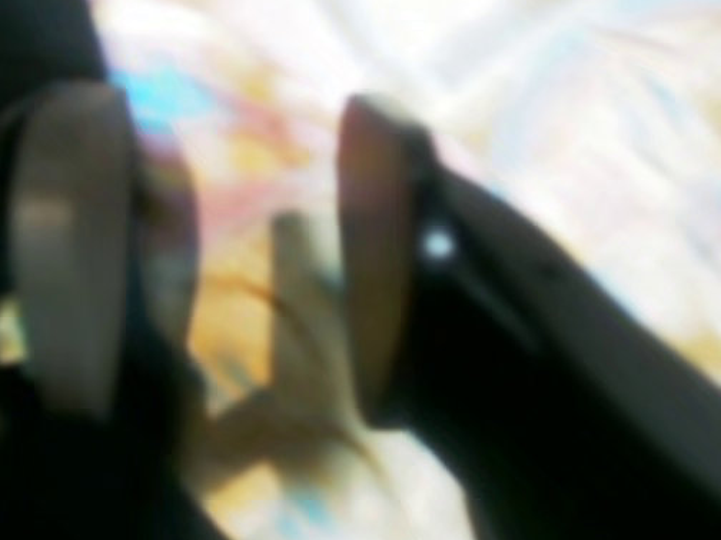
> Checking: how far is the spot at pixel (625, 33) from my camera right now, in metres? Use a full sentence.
The spot at pixel (625, 33) has a depth from the camera of 0.152 metres.
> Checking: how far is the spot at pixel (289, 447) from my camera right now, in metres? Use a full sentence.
The spot at pixel (289, 447) has a depth from the camera of 0.144 metres.
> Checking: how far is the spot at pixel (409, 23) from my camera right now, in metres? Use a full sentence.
The spot at pixel (409, 23) has a depth from the camera of 0.141 metres.
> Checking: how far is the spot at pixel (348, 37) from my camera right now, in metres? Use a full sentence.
The spot at pixel (348, 37) has a depth from the camera of 0.139 metres.
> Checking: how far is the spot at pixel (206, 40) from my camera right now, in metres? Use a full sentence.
The spot at pixel (206, 40) has a depth from the camera of 0.133 metres.
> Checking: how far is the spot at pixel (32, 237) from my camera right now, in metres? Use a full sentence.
The spot at pixel (32, 237) has a depth from the camera of 0.081 metres.
